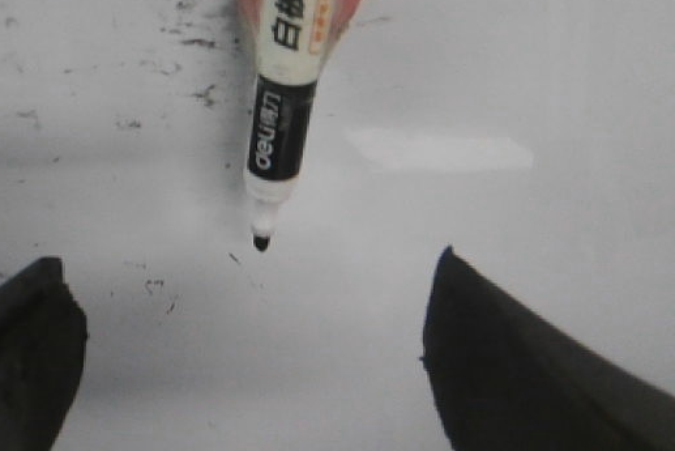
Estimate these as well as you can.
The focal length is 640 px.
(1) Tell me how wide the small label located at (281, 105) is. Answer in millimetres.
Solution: 13 millimetres.
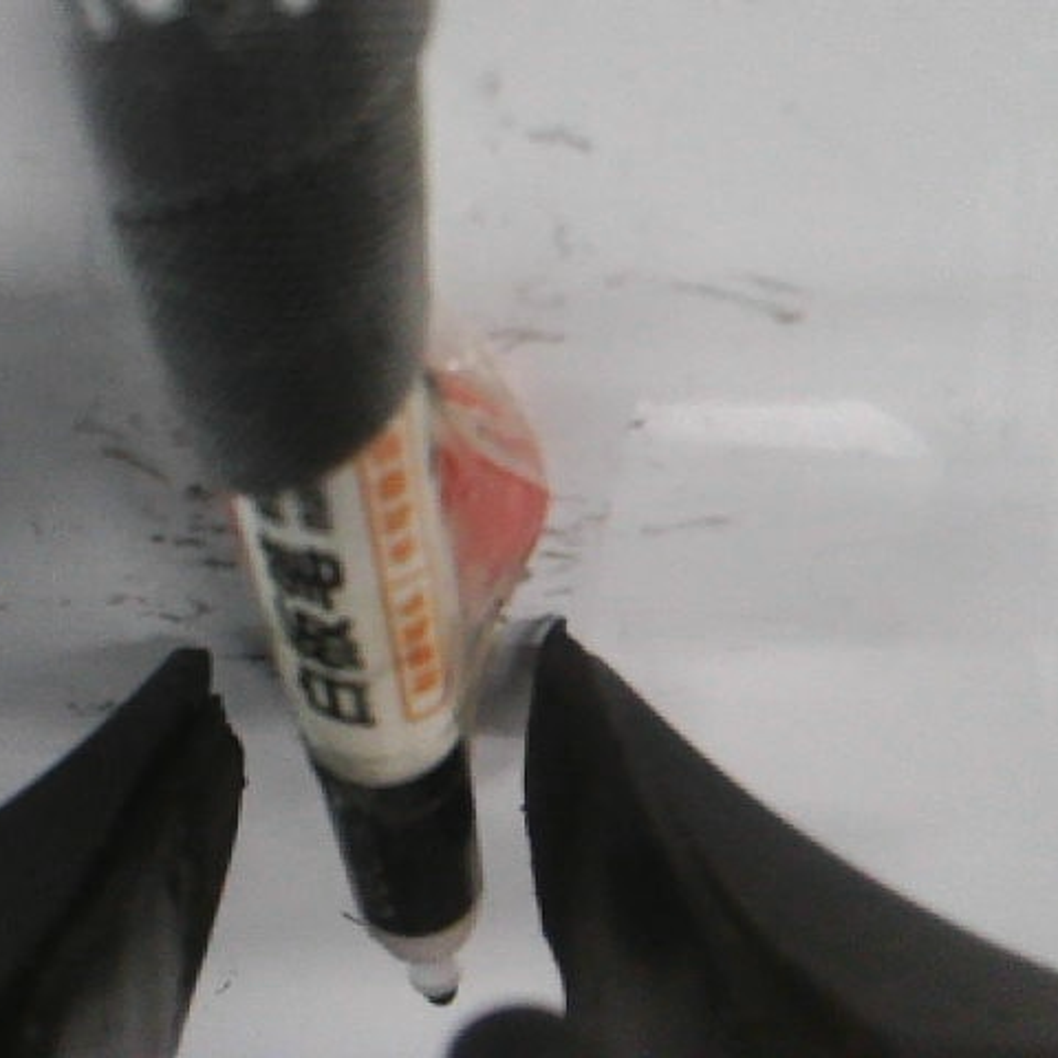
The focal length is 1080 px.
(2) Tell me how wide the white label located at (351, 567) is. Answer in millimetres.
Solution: 16 millimetres.
